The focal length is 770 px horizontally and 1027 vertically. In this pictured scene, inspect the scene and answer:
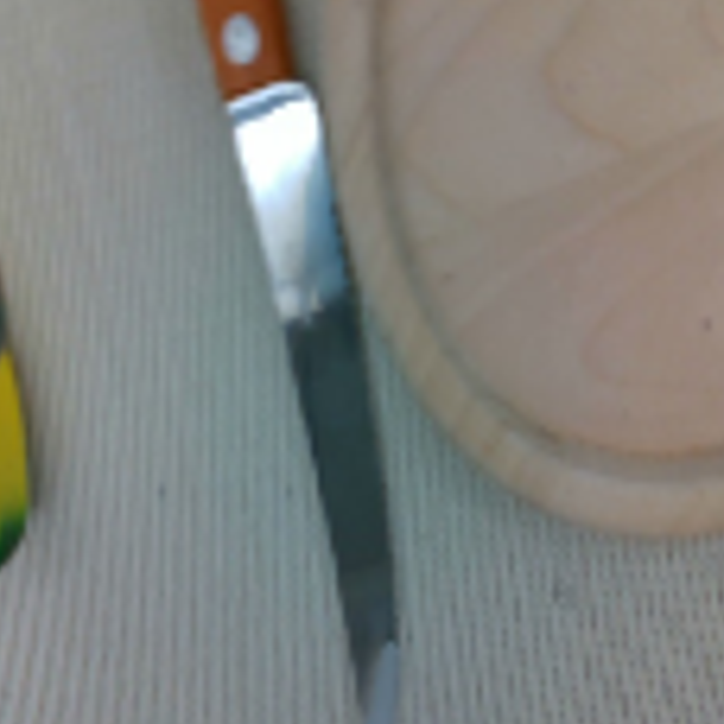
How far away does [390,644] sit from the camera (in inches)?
7.45

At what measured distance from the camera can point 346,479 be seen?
176 millimetres

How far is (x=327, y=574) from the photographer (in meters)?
0.185

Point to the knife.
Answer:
[308,288]

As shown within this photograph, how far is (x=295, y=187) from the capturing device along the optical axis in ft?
0.525

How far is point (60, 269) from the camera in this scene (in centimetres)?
17.0

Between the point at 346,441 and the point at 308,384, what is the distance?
0.044 ft

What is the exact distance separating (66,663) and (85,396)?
0.169 feet

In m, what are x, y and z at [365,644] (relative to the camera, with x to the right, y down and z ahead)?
(0.001, 0.052, 0.188)

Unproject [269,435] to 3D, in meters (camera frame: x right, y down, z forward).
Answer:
(-0.021, 0.013, 0.178)

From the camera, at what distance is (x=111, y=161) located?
166mm

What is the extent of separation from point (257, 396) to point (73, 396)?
4.1 centimetres

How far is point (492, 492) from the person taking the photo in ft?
0.601

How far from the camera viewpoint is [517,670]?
192 mm

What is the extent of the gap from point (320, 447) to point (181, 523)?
37 millimetres
